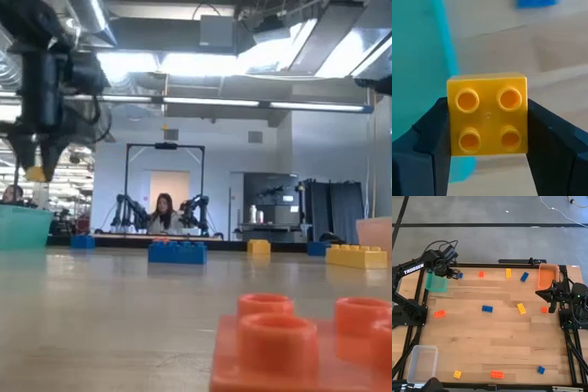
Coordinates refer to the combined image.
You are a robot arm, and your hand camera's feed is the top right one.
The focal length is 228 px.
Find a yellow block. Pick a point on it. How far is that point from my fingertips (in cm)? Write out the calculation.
Where the fingertips would meet: pixel (485, 111), depth ≈ 11.0 cm
Yellow block: pixel (488, 114), depth ≈ 8.6 cm
Ahead = object depth − fingertip depth = 8.6 − 11.0 = -2.4 cm
Right of the fingertips ≈ -0.1 cm
Down from the fingertips ≈ -0.3 cm
Distance = √(ahead² + right² + down²) = √((-2.4)² + (-0.1)² + (-0.3)²) = 2.4 cm
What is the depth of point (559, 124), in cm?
7.9
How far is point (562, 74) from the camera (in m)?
0.215
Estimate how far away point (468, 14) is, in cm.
21.4
